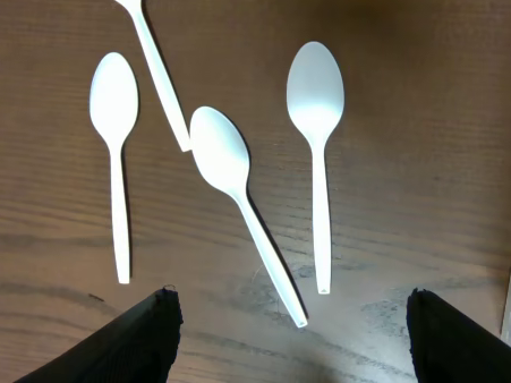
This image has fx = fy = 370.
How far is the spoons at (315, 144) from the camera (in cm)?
24.9
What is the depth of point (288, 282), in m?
0.261
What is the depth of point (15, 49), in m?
0.270
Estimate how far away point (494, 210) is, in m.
0.236
